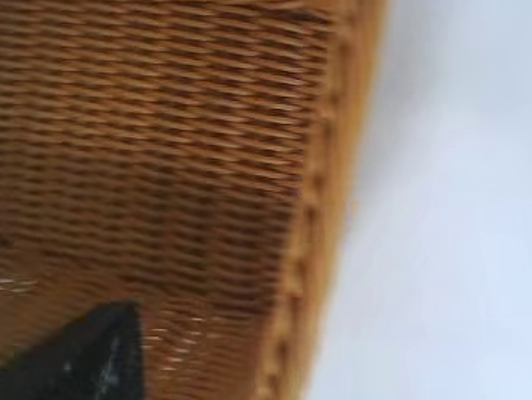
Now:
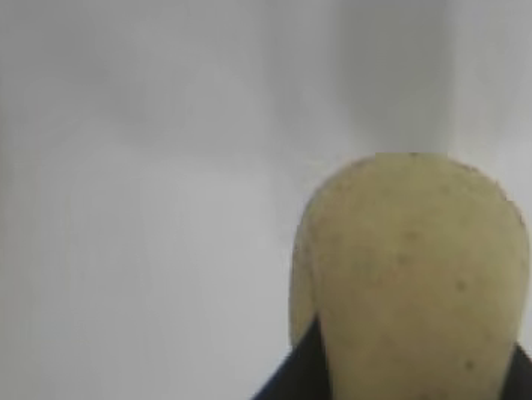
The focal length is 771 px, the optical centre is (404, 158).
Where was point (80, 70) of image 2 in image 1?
[487, 107]
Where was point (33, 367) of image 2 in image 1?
[380, 306]
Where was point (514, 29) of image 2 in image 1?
out of view
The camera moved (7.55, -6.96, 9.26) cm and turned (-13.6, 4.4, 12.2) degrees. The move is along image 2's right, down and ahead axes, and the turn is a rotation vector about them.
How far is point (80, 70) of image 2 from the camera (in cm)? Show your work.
Same point in image 1: (487, 107)
Lens distortion: small
Corrected for the turn = (487, 107) rotated by (13.6, -4.4, -12.2) degrees = (397, -92)
Disparity in x = 397 − 80 = 317 px
Pixels from centre = 397 − 404 = -7 px
Depth = (focal length × move right − pixels from centre × move ahead) / disparity = (771 × 7.55 − (-7) × 9.26) / 317 = (5821.05 − (-64.82)) / 317 = 5885.87 / 317 = 18.6 cm
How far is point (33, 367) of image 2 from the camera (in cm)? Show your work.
Same point in image 1: (380, 306)
Lens distortion: small
Corrected for the turn = (380, 306) rotated by (13.6, -4.4, -12.2) degrees = (334, 131)
Disparity in x = 334 − 33 = 301 px
Pixels from centre = 334 − 404 = -70 px
Depth = (focal length × move right − pixels from centre × move ahead) / disparity = (771 × 7.55 − (-70) × 9.26) / 301 = (5821.05 − (-648.2)) / 301 = 6469.25 / 301 = 21.5 cm
